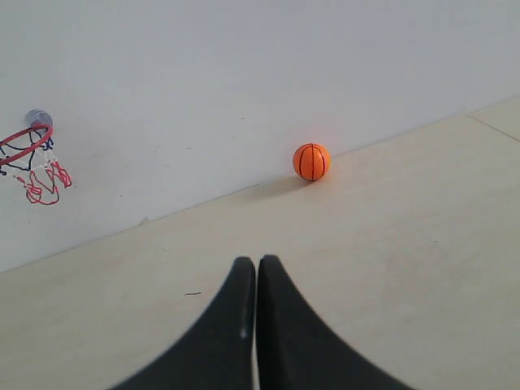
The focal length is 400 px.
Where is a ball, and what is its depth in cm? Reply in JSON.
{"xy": [311, 158], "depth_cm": 64.3}
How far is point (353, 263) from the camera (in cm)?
45.2
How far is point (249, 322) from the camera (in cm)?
8.3
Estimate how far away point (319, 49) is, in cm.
61.5
